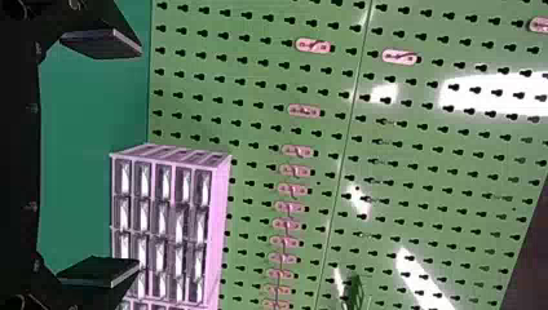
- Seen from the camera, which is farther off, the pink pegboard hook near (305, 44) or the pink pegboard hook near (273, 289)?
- The pink pegboard hook near (273, 289)
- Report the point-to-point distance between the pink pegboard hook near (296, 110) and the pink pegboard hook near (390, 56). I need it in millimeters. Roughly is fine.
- 249 millimeters
